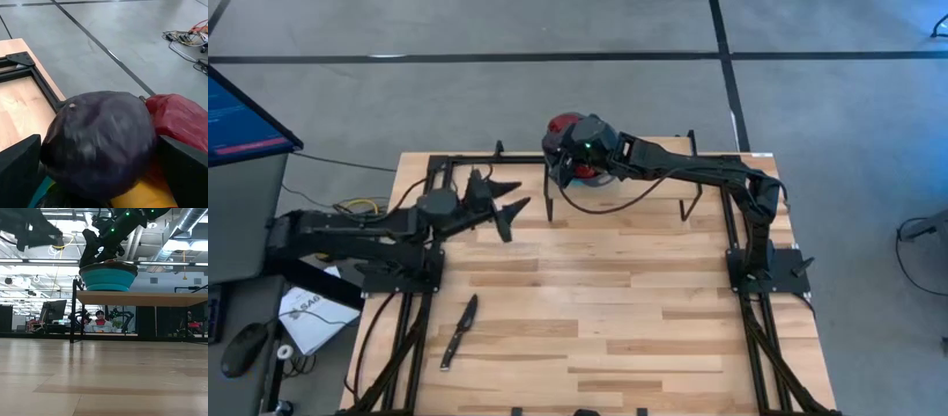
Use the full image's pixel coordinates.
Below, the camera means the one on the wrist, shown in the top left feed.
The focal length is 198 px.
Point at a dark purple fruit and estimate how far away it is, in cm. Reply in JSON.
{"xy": [99, 142], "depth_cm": 8.8}
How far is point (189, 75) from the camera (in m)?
2.288
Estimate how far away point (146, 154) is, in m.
0.096
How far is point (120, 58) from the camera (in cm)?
223.6
